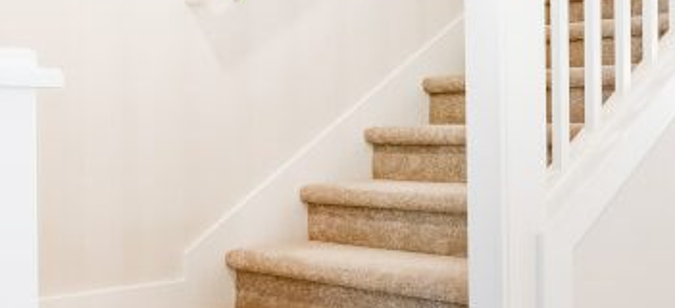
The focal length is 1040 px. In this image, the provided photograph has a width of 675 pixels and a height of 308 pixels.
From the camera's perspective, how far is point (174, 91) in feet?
10.0

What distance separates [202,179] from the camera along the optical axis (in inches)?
123

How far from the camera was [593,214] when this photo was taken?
241 cm

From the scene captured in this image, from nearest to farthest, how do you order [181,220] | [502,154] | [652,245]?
[502,154]
[652,245]
[181,220]

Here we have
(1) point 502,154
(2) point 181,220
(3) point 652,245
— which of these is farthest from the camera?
(2) point 181,220

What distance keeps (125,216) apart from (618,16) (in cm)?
144

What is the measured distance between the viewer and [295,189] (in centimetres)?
332

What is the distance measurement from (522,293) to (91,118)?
130cm

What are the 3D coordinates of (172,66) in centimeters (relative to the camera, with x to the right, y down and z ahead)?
(-46, -25, 304)

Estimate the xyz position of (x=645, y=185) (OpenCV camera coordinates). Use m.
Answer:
(0.78, 0.08, 2.58)

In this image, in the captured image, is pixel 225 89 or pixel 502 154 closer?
pixel 502 154

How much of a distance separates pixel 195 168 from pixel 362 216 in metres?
0.51

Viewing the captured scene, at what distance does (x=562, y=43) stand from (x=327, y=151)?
1.21 metres

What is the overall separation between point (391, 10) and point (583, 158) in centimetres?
137

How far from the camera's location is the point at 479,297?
222 cm

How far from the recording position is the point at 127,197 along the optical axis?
2.96 m

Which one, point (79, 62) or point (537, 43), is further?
point (79, 62)

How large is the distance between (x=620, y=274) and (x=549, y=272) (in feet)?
1.11

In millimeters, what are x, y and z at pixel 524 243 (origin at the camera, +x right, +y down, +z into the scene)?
(404, 194, 2224)

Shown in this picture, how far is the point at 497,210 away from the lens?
2193mm

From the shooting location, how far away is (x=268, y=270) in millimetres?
2914

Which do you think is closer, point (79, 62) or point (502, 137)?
point (502, 137)

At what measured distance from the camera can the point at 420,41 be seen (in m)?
3.77
